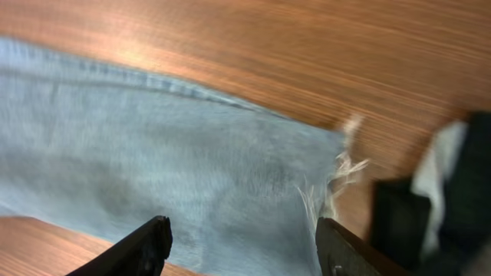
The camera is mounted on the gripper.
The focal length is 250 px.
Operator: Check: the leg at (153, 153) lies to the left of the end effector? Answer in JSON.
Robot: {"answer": true}
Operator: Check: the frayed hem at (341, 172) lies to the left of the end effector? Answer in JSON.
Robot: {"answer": false}
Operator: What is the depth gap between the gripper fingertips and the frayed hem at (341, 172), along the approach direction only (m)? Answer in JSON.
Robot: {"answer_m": 0.116}
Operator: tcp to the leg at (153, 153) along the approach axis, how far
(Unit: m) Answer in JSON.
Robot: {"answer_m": 0.148}
